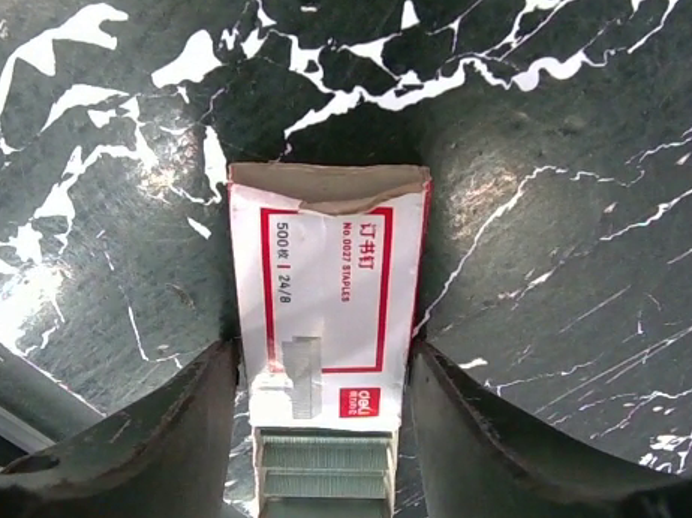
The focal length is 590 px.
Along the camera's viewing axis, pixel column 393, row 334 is 13.5cm out.
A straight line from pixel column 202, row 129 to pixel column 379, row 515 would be 12.2cm long.
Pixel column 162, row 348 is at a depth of 14.9cm.
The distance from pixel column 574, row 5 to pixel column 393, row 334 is 7.6cm.
